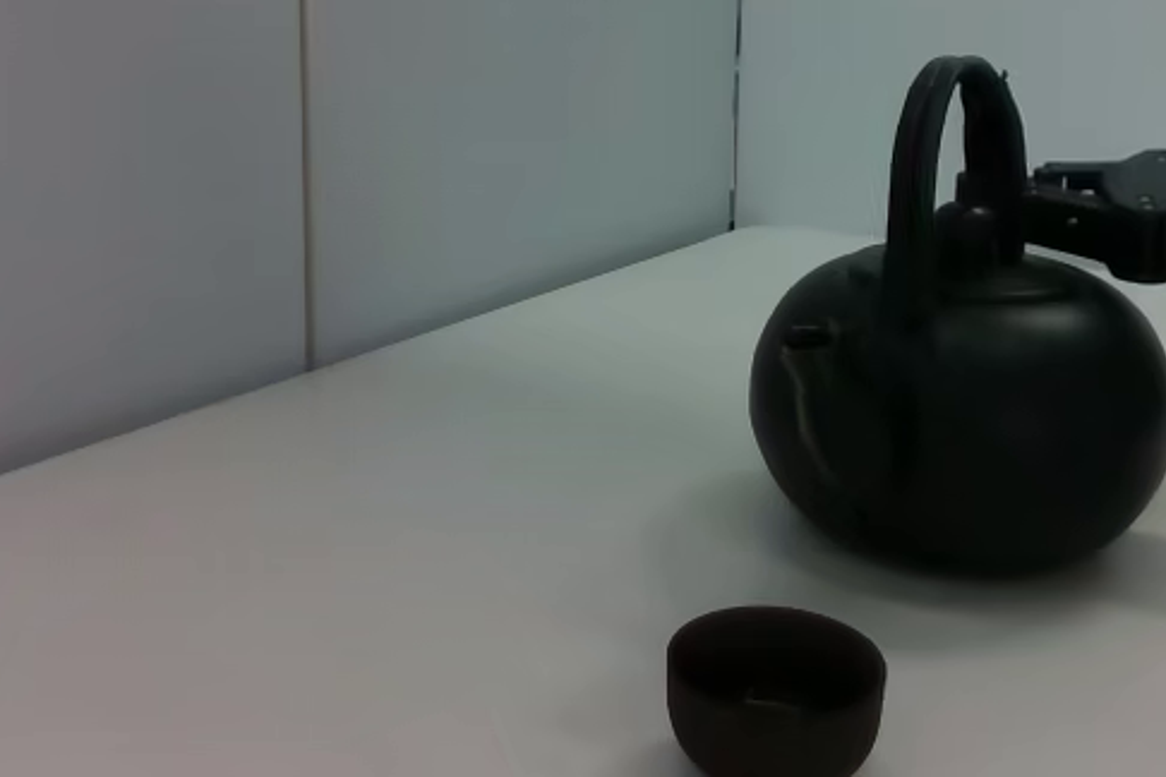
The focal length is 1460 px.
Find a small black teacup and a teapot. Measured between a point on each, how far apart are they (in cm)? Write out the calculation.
Small black teacup: pixel (776, 687), depth ≈ 35.4 cm
Teapot: pixel (963, 404), depth ≈ 40.2 cm
Offset in the image plane ≈ 8.4 cm
Depth offset = 40.2 - 35.4 = 4.8 cm
Straight-line distance = √(offset in the image plane² + depth offset²) = √(8.4² + 4.8²) = 9.7 cm
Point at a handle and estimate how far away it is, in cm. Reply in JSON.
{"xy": [915, 178], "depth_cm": 41.4}
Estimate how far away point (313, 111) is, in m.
0.620
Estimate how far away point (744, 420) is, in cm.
57.8
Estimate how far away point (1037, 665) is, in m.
0.391
